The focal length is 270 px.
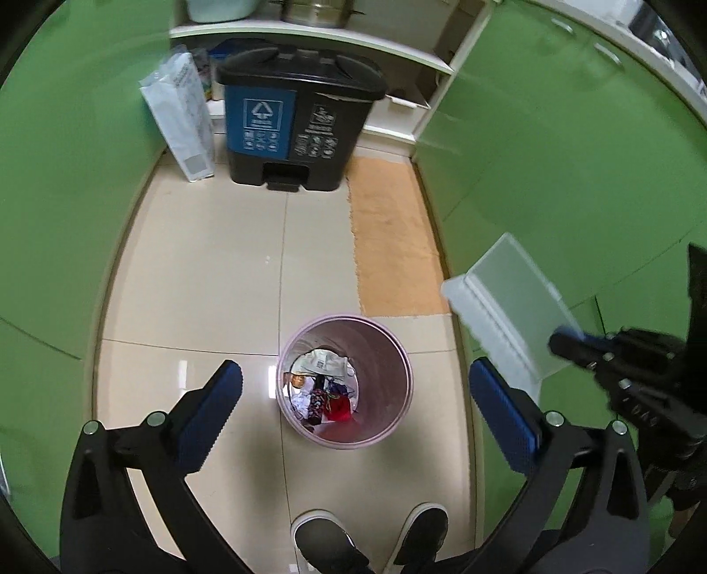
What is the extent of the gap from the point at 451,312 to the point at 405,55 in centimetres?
80.6

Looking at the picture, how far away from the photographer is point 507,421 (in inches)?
2.85

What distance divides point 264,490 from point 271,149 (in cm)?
80.9

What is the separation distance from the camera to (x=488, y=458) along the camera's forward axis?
0.493 m

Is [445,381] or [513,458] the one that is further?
[445,381]

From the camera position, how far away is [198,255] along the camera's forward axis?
23.81 inches

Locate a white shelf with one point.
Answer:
(294, 27)

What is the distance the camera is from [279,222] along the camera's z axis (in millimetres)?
707

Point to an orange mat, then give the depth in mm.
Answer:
(393, 230), 801 mm

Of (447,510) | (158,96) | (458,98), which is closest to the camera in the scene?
(158,96)

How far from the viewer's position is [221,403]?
87mm

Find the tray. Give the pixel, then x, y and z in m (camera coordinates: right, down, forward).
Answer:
(507, 300), at (0.116, 0.011, 0.180)

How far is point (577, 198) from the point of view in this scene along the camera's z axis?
33.6 cm

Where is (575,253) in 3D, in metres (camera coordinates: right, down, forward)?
(0.384, -0.056, 0.350)

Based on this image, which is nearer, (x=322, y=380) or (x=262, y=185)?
(x=322, y=380)

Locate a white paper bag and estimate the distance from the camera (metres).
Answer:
(181, 118), 0.488 metres

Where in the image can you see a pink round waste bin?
[397,353]

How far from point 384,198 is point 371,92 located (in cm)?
39.4

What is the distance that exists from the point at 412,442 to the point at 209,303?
57.2 centimetres

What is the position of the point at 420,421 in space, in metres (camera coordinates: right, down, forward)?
(0.159, 0.322, 0.575)

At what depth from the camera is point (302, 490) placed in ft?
1.456

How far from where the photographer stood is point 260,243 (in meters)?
0.665
